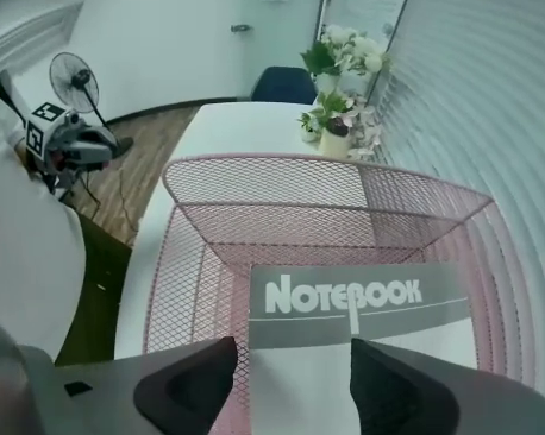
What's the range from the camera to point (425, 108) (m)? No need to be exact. 0.26m
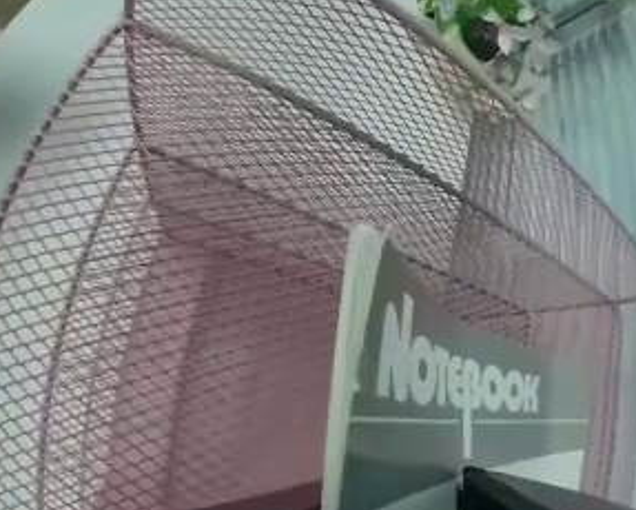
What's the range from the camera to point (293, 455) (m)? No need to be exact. 0.23m
